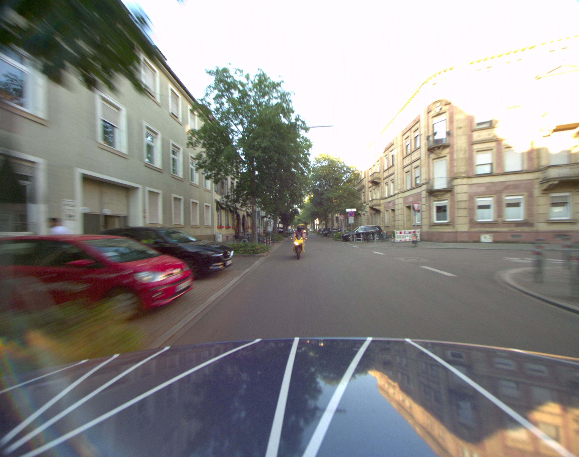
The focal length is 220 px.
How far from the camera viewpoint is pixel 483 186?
1572cm

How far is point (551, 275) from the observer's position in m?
6.46

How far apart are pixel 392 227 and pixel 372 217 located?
22.1ft

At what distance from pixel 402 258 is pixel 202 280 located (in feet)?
30.0

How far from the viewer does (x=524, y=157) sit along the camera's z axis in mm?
14756

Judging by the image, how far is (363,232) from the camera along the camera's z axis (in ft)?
70.1

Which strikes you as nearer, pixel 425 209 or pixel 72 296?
pixel 72 296

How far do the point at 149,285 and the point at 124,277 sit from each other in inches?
15.8

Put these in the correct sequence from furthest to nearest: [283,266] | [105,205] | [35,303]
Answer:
[105,205] → [283,266] → [35,303]

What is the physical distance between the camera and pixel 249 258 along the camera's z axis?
11872 millimetres

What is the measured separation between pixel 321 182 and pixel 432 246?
85.5 feet

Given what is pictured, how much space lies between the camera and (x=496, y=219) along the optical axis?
1543 centimetres

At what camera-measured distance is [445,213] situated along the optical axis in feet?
67.5

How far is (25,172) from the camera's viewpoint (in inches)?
288

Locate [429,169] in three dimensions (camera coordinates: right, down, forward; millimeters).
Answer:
(12013, -4981, 17955)

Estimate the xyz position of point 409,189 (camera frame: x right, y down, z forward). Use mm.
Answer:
(12092, -3886, 21284)

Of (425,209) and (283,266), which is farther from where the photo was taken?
(425,209)

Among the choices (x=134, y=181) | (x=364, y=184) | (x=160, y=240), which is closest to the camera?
(x=160, y=240)

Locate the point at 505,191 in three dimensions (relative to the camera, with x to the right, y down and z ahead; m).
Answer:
(15.87, -2.70, 15.19)

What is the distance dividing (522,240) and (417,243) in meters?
6.58

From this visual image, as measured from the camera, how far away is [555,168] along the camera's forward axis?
43.5 ft

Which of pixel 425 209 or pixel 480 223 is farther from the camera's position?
pixel 425 209

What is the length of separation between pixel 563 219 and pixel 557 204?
2158mm
